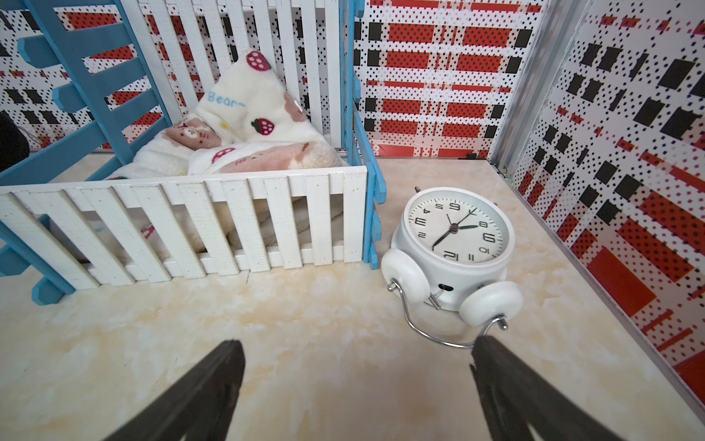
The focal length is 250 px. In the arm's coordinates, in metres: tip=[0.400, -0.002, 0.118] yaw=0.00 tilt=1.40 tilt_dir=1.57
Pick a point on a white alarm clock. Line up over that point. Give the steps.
White alarm clock: at (453, 244)
Where the gripper would land: below the picture
Error right in the picture ≈ 0.090 m
Error up in the picture ≈ 0.124 m
Picture right, in the arm's axes = (cos(yaw), sin(yaw)) = (cos(0.00), sin(0.00)) = (1.000, 0.000)
Picture up, in the arm's axes = (-sin(yaw), cos(yaw)) = (0.000, 1.000)
Move = error right × picture right + error up × picture up = 0.090 × (1.000, 0.000) + 0.124 × (0.000, 1.000) = (0.090, 0.124) m
Goal = tip + move = (0.400, -0.002) + (0.090, 0.124) = (0.490, 0.122) m
Length of the move = √(0.090² + 0.124²) = 0.153 m
Lined up to begin with (within 0.02 m)? 0.153 ≥ 0.02, so no
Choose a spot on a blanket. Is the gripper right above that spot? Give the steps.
Blanket: at (244, 125)
Where the gripper would land: below the picture
Error right in the picture ≈ -0.174 m
Error up in the picture ≈ 0.335 m
Picture right, in the arm's axes = (cos(yaw), sin(yaw)) = (cos(0.00), sin(0.00)) = (1.000, 0.000)
Picture up, in the arm's axes = (-sin(yaw), cos(yaw)) = (0.000, 1.000)
Move = error right × picture right + error up × picture up = -0.174 × (1.000, 0.000) + 0.335 × (0.000, 1.000) = (-0.174, 0.335) m
Goal = tip + move = (0.400, -0.002) + (-0.174, 0.335) = (0.226, 0.333) m
Length of the move = √((-0.174)² + 0.335²) = 0.377 m
Lined up (within 0.02 m)? 0.377 ≥ 0.02, so no
